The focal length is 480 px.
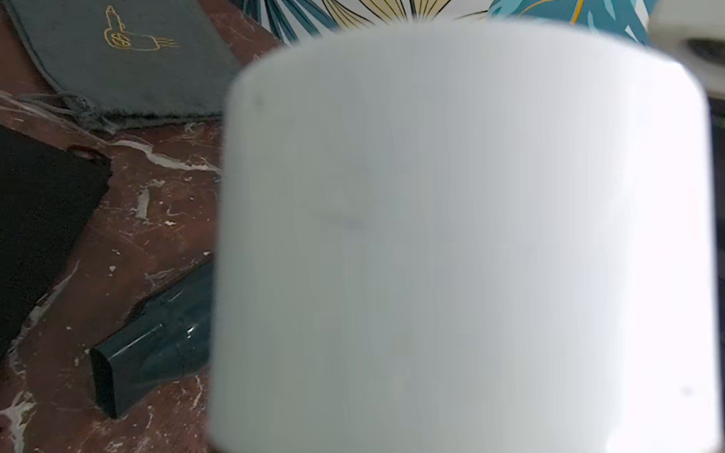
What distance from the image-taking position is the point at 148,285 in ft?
1.461

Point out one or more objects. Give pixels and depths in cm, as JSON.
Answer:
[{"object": "white dryer", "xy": [461, 276], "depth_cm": 4.6}]

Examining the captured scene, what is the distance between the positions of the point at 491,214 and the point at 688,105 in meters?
0.030

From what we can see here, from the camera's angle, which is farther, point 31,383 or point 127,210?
point 127,210

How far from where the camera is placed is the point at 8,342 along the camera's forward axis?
36.3 cm

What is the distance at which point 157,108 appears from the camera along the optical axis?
54.0 cm

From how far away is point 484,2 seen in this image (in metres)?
0.682

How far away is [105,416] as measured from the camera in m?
0.374

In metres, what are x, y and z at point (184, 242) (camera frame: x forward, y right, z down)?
(0.483, -0.157, 0.016)

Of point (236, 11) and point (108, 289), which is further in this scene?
point (236, 11)

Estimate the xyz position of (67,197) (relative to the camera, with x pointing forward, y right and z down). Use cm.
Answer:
(44.3, -22.9, -1.9)

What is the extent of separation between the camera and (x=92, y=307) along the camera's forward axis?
16.34 inches

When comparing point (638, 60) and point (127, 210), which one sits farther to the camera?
point (127, 210)

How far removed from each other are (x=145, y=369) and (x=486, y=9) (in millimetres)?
603

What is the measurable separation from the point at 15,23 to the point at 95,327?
0.971 ft

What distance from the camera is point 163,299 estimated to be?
14.94 inches

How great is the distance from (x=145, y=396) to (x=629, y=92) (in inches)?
16.31

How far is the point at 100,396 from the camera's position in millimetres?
369
